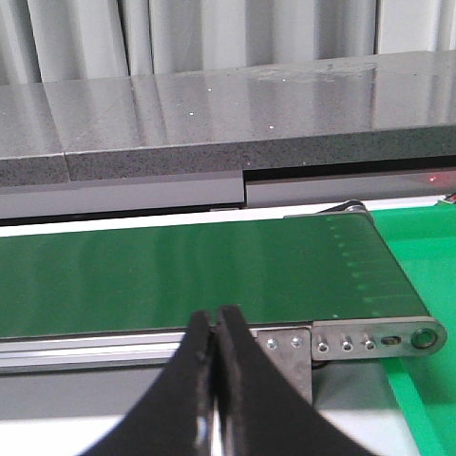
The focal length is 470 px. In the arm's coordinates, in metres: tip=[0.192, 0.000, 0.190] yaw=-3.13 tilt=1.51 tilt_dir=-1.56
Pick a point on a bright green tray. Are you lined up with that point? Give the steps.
Bright green tray: at (455, 251)
Where the gripper would land if lowered vertically: below the image
Error right in the image ≈ 0.229 m
Error up in the image ≈ 0.326 m
Image right, in the arm's axes = (cos(yaw), sin(yaw)) = (cos(-3.13), sin(-3.13)) = (-1.000, -0.012)
Image up, in the arm's axes = (-sin(yaw), cos(yaw)) = (0.012, -1.000)
Move = error right × image right + error up × image up = 0.229 × (-1.000, -0.012) + 0.326 × (0.012, -1.000) = (-0.225, -0.329) m
Goal = tip + move = (0.192, 0.000) + (-0.225, -0.329) = (-0.033, -0.329) m
Length of the move = √((-0.225)² + (-0.329)²) = 0.399 m
Lined up (within 0.02 m)? 0.399 ≥ 0.02, so no
